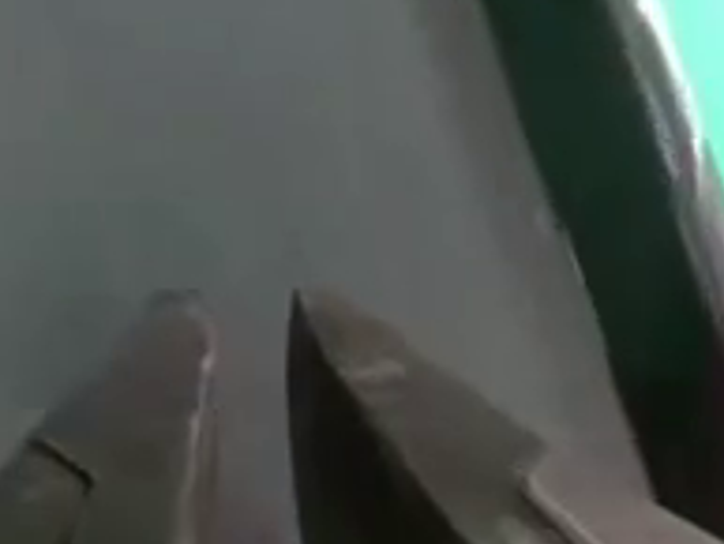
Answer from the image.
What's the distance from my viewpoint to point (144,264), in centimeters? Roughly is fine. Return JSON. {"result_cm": 19}
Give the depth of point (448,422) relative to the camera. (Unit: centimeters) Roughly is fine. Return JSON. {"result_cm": 8}
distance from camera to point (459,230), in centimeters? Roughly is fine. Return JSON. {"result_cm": 21}
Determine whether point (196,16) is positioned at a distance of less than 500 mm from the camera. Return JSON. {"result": true}
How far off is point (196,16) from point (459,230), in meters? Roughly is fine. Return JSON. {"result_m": 0.06}
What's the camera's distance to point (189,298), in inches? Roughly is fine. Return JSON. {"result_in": 8}
